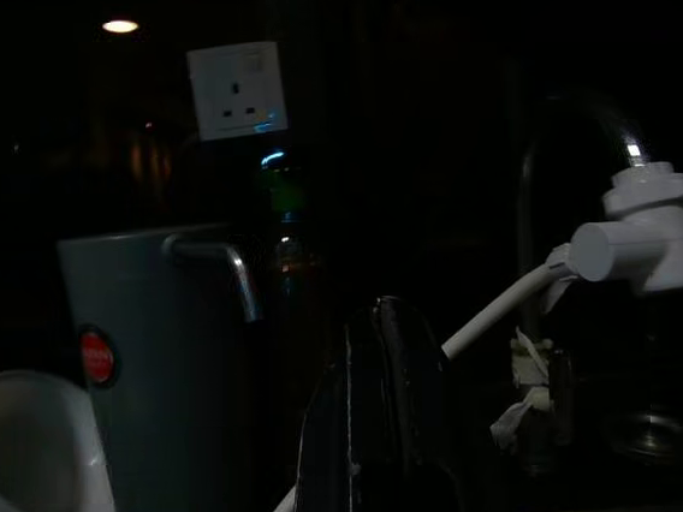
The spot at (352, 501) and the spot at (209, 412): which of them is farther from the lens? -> spot at (209, 412)
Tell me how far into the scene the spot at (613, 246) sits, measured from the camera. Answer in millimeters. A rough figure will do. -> 204
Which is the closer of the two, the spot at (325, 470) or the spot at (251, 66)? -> spot at (325, 470)
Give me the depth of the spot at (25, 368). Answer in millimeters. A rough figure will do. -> 501
